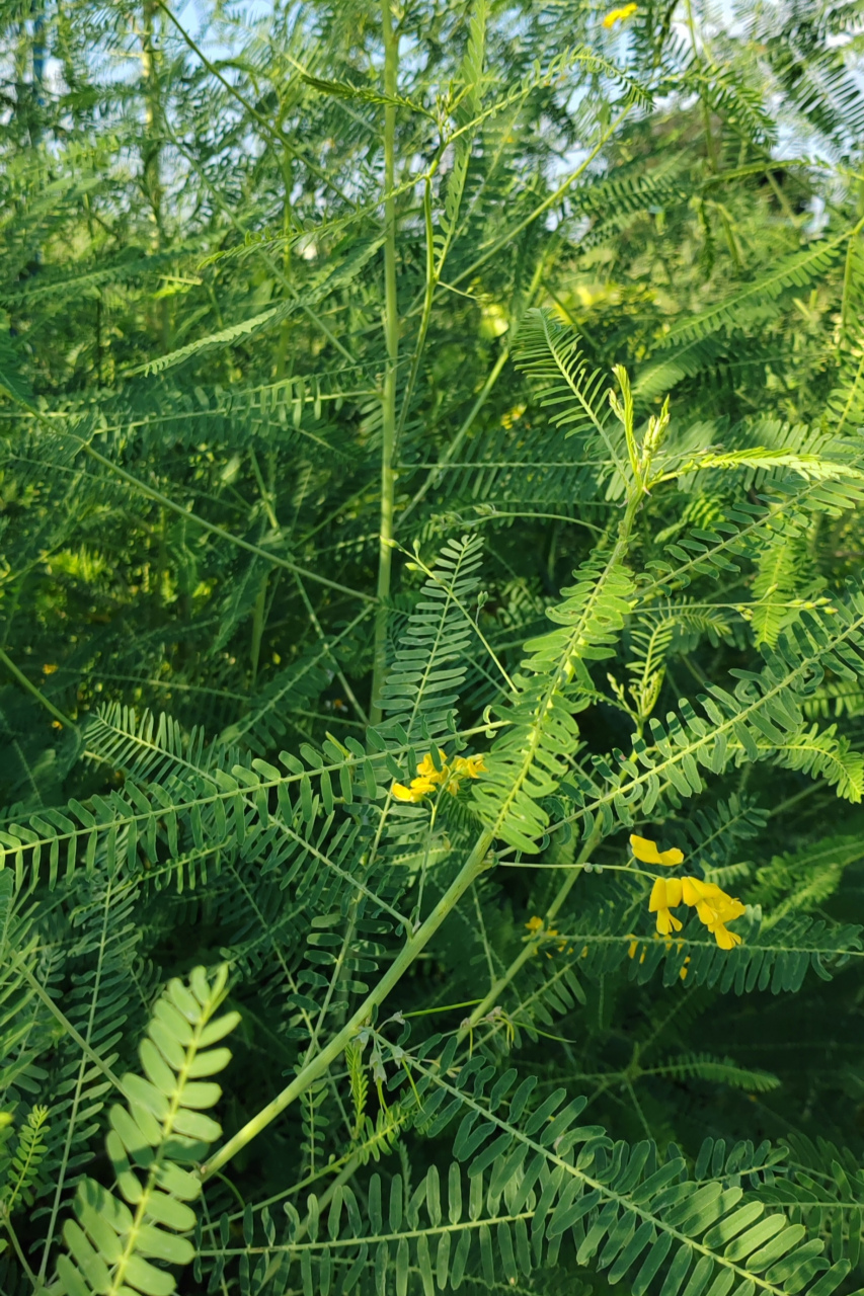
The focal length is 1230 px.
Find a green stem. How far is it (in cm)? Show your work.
Pixel: (362, 1011)
Opposite edges: (209, 1177), (489, 834)
Size in pixels = sqrt((489 - 209)^2 + (1177 - 834)^2) = 443 px
True size ≈ 11.8 cm
Depth = focal length * true size / size in pixels = 1230 * 11.8 / 443 = 32.8 cm
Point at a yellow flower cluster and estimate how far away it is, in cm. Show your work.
Pixel: (689, 896)
Opposite edges: (631, 847), (739, 943)
Size in pixels = sqrt((739 - 631)^2 + (943 - 847)^2) = 144 px
True size ≈ 4.0 cm
Depth = focal length * true size / size in pixels = 1230 * 4.0 / 144 = 34.2 cm
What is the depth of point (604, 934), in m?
0.427
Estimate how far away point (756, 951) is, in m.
0.400
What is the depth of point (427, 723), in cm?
37.3
